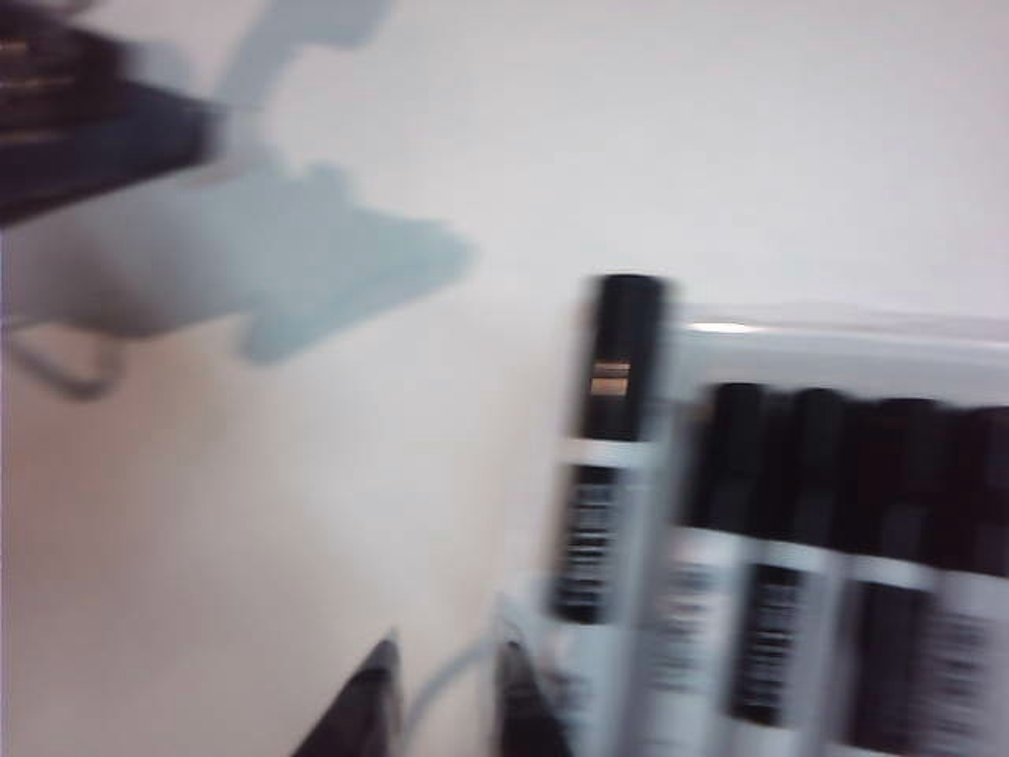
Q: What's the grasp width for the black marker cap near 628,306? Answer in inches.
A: 0.5 inches
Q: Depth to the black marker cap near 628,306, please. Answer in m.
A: 0.158 metres
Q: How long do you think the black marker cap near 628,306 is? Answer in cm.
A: 3.7 centimetres
